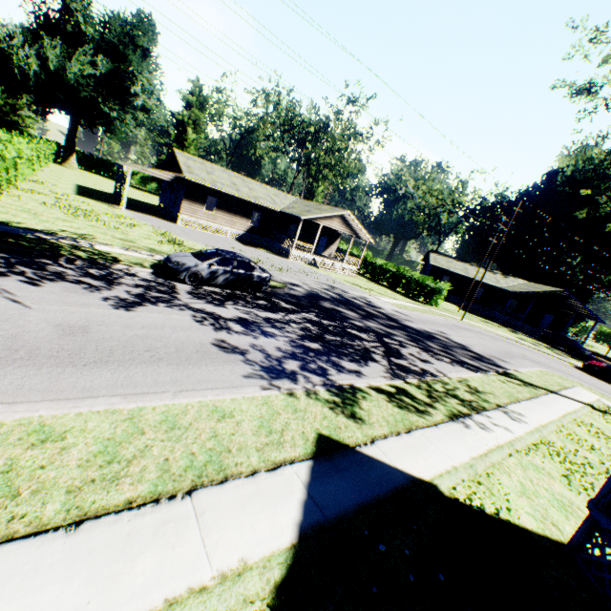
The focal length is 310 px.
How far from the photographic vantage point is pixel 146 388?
244 inches

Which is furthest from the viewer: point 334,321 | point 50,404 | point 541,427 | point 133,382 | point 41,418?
point 334,321

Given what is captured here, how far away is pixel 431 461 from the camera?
22.4ft

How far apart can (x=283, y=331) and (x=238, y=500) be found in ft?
24.5

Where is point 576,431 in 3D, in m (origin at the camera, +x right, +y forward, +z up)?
(10.59, 11.95, -4.91)

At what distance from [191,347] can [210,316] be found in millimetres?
2560

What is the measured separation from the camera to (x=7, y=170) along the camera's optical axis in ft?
58.2

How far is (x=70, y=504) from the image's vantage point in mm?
3654

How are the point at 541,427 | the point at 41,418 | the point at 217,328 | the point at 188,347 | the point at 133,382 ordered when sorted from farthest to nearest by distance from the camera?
1. the point at 541,427
2. the point at 217,328
3. the point at 188,347
4. the point at 133,382
5. the point at 41,418

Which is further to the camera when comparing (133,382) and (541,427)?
(541,427)

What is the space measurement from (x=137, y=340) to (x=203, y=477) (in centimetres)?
452

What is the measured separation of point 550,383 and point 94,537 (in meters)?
21.9

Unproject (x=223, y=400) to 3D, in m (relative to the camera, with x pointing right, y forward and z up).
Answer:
(-1.72, 6.45, -2.01)

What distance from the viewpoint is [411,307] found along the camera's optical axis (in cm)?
2772

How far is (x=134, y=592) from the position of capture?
122 inches

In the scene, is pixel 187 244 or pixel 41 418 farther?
pixel 187 244

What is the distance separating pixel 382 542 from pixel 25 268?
12.0m

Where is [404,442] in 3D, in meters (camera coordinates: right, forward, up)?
(2.32, 7.18, -3.22)

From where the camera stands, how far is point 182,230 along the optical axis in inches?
1068

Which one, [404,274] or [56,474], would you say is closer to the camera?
[56,474]

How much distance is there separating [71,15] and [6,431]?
202ft

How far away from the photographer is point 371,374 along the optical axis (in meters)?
10.6

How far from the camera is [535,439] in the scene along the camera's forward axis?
9883 mm
